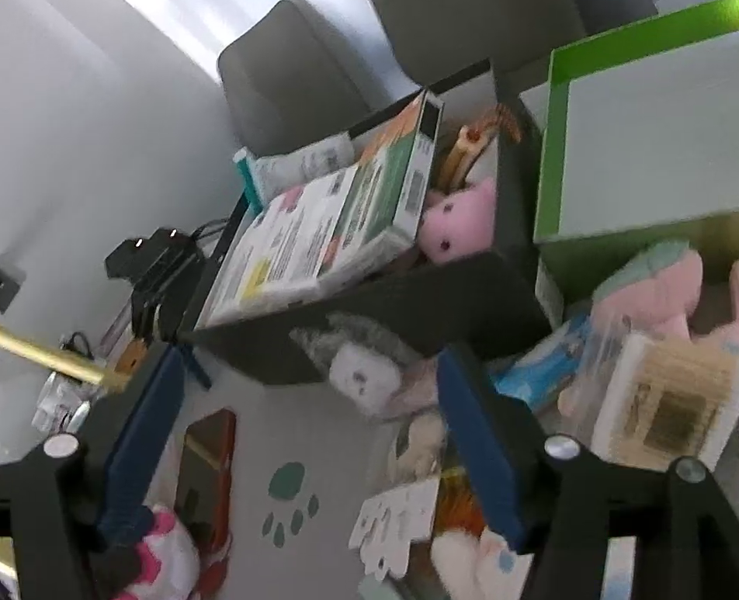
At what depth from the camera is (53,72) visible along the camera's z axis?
3.002 feet

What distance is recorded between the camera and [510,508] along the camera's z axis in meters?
0.071

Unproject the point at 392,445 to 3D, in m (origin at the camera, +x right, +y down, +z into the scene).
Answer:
(0.017, 0.101, 0.319)

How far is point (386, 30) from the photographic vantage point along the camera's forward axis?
966mm

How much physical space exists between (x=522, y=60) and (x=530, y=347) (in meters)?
0.845

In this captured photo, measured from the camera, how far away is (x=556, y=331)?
0.912 feet

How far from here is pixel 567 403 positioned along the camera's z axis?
0.257 meters

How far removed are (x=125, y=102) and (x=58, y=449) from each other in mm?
1306

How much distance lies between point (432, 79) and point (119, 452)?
3.573 ft

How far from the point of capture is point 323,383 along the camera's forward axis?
43.8cm

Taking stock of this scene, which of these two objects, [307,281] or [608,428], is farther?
[307,281]

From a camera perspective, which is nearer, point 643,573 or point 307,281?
point 643,573

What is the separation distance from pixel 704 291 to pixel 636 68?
0.645 ft

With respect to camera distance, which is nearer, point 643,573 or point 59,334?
point 643,573

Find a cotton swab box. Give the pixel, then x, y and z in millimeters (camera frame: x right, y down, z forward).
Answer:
[673, 406], at (145, 56, 190)

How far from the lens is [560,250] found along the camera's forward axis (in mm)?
263

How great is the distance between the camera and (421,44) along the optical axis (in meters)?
0.953

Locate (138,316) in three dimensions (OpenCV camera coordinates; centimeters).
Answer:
(-35.8, 3.4, 68.4)

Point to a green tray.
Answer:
[719, 111]
